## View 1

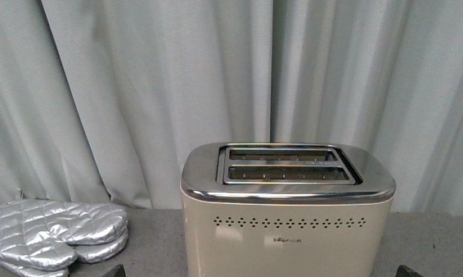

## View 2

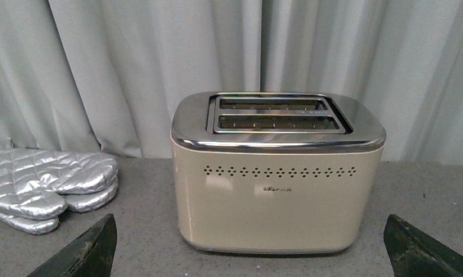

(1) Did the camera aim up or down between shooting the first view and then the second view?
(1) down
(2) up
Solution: 1
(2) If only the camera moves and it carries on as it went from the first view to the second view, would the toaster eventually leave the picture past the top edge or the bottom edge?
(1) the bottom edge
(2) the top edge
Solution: 2
